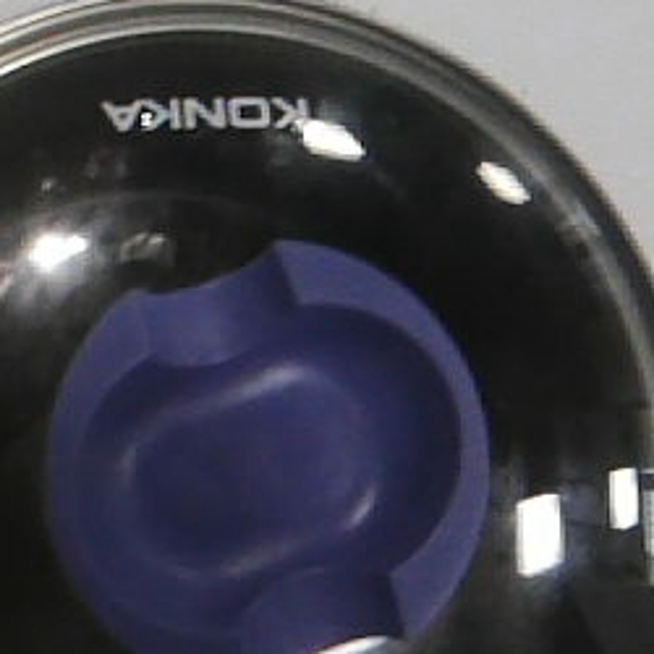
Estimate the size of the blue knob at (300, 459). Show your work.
Actual size: about 6.1 cm
Edges: (56, 542), (478, 399)
Size in the image = sqrt((478 - 56)^2 + (542 - 399)^2) = 446 px
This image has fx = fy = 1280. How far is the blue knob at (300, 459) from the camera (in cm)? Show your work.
Depth = focal length * actual size / size in the image = 1280 * 6.1 / 446 = 17.5 cm
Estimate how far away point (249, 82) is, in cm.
22.5
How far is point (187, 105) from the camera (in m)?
0.222
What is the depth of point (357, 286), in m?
0.179
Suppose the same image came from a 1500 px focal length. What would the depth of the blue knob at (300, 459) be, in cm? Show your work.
Depth = focal length * actual size / size in the image = 1500 * 6.1 / 446 = 20.5 cm
